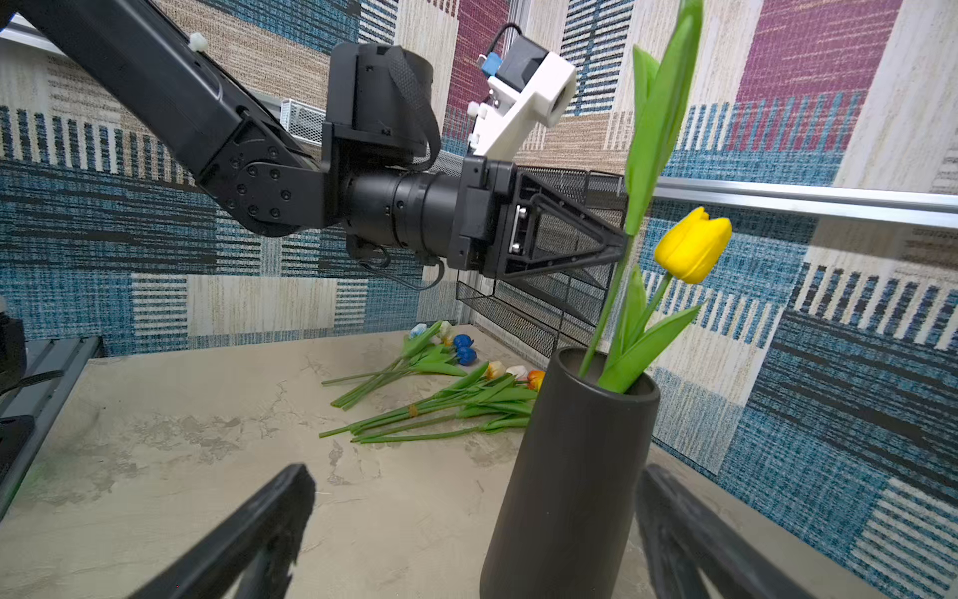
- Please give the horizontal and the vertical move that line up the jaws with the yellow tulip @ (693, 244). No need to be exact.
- Right by 14 centimetres / up by 2 centimetres
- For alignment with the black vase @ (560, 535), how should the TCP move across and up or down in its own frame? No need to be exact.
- Right by 6 centimetres / down by 14 centimetres
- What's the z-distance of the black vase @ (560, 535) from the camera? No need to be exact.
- Roughly 22 centimetres
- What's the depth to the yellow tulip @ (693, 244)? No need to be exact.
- Roughly 21 centimetres
